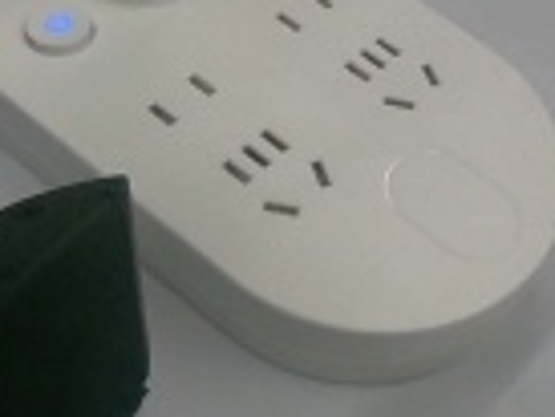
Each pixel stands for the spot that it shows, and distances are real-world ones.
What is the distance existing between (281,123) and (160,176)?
3.1cm

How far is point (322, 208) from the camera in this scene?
0.208 meters

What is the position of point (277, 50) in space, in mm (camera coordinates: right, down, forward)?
(1, -41, 232)

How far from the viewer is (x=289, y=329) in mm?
199

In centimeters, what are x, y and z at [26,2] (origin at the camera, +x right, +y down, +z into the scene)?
(-6.1, -5.2, 23.7)

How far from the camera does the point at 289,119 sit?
0.221m

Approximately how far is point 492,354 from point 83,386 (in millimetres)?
157

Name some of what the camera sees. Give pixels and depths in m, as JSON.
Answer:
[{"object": "little round button", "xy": [58, 30], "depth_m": 0.229}]

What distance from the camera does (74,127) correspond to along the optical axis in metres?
0.217

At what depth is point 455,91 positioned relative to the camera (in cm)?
22.8

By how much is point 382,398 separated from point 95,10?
0.399 ft

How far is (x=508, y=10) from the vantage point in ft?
0.945

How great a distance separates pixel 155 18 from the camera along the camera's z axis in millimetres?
236

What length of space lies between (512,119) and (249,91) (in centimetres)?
6.8

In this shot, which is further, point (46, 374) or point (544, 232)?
point (544, 232)

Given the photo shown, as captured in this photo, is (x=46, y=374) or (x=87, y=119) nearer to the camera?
(x=46, y=374)

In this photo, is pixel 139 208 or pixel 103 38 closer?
pixel 139 208

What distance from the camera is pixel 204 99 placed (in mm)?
223
